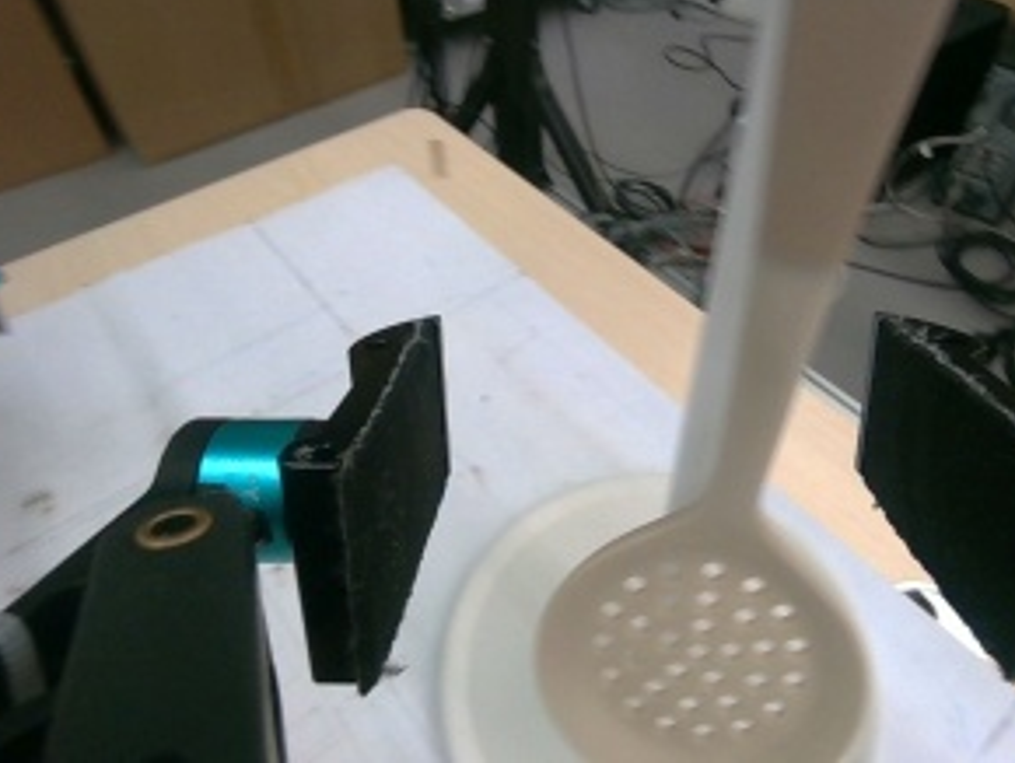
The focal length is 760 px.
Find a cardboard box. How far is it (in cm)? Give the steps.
Position in the image: (229, 19)
Opposite edges: (78, 42), (400, 42)
Size in pixels = 400 - 78 = 322 px
Real size ≈ 74.4 cm
Distance from the camera = focal length × real size / size in pixels = 760 × 74.4 / 322 = 175.6 cm
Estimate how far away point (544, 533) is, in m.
0.410
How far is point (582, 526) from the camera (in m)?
0.413
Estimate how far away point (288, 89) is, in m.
1.904
